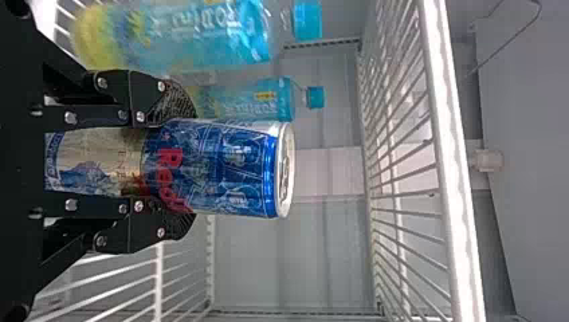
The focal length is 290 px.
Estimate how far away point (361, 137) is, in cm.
52.4
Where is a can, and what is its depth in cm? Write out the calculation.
Position in the image: (214, 165)
Endpoints: (168, 206), (171, 122)
Size in the image = sqrt((171 - 168)^2 + (206 - 122)^2) = 84 px
True size ≈ 4.3 cm
Depth = focal length * true size / size in the image = 290 * 4.3 / 84 = 14.8 cm
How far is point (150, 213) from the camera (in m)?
0.138
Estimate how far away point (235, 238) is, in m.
0.519
